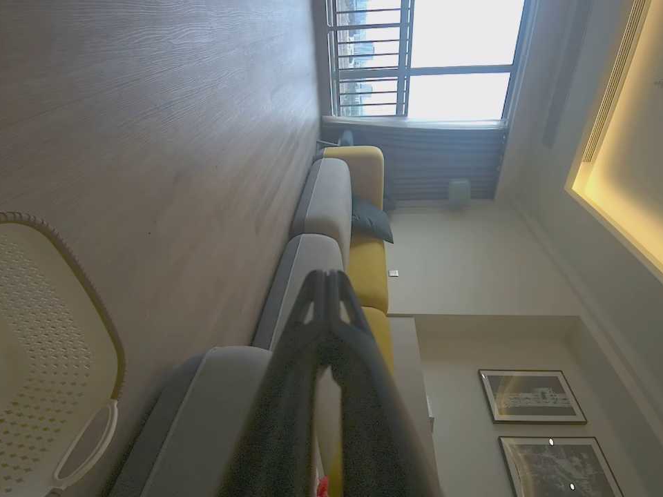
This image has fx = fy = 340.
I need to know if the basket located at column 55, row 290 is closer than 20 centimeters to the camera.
no
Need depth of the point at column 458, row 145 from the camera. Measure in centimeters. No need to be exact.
around 386 centimeters
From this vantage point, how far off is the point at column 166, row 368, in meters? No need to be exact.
around 0.86 meters
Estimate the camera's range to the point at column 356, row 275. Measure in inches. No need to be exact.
around 100 inches
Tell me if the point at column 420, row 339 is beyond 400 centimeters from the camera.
no
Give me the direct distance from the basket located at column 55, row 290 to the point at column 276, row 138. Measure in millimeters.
around 1650 millimeters
